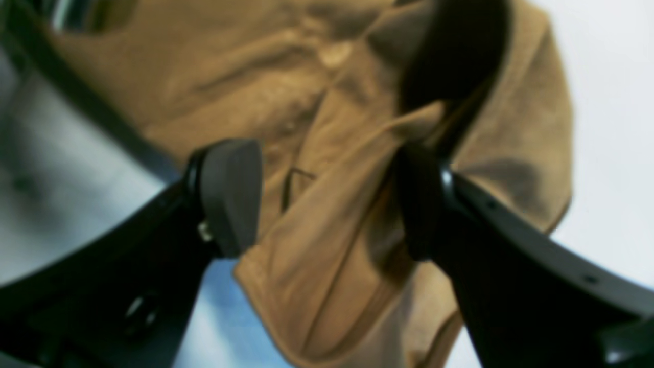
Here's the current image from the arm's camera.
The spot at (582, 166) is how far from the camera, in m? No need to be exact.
It's roughly 0.21 m from the lens.
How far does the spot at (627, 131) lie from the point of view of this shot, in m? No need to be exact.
Depth: 0.22 m.
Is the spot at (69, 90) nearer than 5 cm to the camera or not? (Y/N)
N
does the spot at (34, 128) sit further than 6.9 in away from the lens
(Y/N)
N
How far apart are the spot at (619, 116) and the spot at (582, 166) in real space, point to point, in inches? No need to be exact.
roughly 2 in
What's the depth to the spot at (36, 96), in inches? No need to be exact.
Roughly 4 in from the viewpoint.
